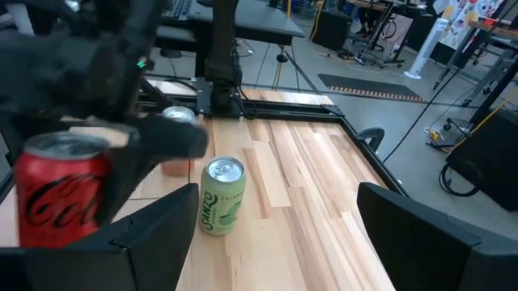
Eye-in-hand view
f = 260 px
1. side-to-side offset of the green can at pixel (223, 178) from fingertips
[a] right: 0.057 metres [b] left: 0.057 metres
b
2. Exercise: find the lateral displacement from the fingertips to the red cola can at pixel (61, 166).
[a] right: 0.147 metres [b] left: 0.147 metres
b
3. What advance is still needed to bring the fingertips level with the red cola can at pixel (61, 166)?
[a] 0.145 metres [b] 0.068 metres
b
4. I'd like the distance from the camera to the green can at pixel (223, 178).
[a] 0.666 metres [b] 2.304 metres [c] 1.239 metres [d] 0.358 metres
d
